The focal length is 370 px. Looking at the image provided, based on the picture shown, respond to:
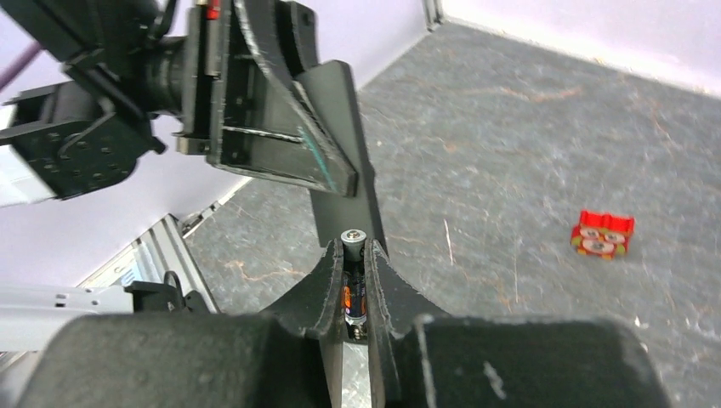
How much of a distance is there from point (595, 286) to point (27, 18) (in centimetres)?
53.3

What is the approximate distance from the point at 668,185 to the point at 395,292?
51.7cm

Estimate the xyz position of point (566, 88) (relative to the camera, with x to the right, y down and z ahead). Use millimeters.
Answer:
(332, -185, 582)

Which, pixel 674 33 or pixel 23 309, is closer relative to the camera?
pixel 23 309

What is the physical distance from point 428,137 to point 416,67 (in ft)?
0.651

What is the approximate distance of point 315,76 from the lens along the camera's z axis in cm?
19.0

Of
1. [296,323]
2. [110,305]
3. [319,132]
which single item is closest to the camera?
[296,323]

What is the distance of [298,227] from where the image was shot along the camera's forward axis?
0.602 metres

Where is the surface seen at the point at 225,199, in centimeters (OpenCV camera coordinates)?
(-26.0, -1.0, 71.8)

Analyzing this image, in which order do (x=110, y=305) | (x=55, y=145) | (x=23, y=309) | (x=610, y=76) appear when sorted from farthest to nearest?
(x=610, y=76) → (x=110, y=305) → (x=23, y=309) → (x=55, y=145)

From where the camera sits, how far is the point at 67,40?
21.1 centimetres

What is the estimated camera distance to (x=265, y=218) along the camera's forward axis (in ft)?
2.092

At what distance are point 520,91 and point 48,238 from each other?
836mm

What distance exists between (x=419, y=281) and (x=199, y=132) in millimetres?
354

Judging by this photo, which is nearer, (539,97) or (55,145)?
(55,145)

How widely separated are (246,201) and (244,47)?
508 millimetres

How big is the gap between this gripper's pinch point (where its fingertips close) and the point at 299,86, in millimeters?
96

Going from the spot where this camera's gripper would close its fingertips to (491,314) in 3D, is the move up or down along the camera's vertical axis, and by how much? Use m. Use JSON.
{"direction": "down", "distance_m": 0.113}

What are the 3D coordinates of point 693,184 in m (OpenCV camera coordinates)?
(0.403, -0.025, 0.438)

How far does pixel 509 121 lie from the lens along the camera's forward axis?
581 millimetres

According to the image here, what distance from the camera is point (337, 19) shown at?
72.6 cm

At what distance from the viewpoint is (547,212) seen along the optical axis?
478 millimetres

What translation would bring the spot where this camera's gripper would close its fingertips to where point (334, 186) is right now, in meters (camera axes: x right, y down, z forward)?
(-0.011, -0.026, 0.035)

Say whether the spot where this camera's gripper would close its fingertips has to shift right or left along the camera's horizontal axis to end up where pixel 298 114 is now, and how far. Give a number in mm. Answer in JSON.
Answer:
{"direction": "left", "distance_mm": 29}

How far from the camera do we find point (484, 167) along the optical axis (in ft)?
1.802

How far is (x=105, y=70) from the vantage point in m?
0.229

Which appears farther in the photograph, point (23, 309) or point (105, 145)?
point (23, 309)
